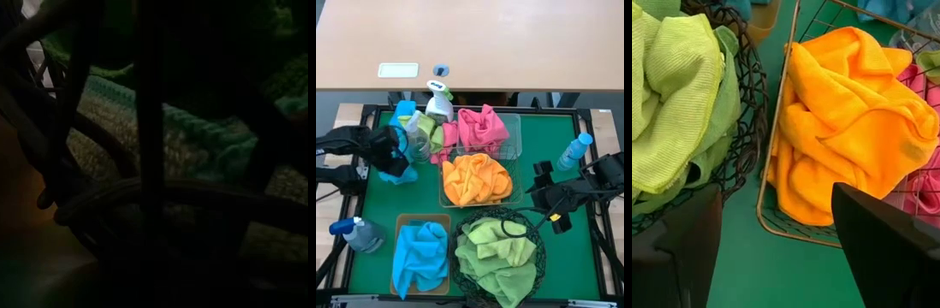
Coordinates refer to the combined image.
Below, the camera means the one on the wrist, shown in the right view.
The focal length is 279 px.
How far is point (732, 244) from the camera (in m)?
0.374
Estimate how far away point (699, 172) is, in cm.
30.2
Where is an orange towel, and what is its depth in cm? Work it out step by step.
Pixel: (853, 121)
Endpoints: (778, 115), (936, 147)
Apparent span = √((936 - 778)² + (147 - 115)²) = 161 px
Actual span ≈ 17.4 cm
Depth = focal length · actual span / apparent span = 279 · 17.4 / 161 = 30.2 cm
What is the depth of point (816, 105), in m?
0.326
